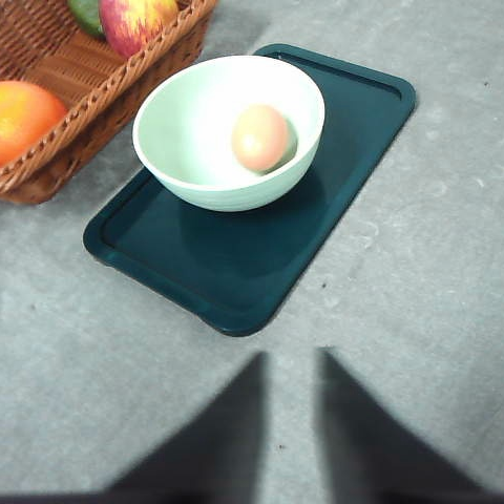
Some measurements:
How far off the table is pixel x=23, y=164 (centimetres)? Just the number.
6
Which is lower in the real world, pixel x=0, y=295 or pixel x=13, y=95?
pixel x=0, y=295
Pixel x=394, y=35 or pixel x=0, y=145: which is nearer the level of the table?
pixel x=394, y=35
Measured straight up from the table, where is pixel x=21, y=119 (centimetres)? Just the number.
6
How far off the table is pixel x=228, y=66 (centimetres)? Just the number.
5
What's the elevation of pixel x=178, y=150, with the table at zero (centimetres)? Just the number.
3
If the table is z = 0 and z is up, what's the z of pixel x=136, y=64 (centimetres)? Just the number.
6
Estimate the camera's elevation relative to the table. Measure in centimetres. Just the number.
29
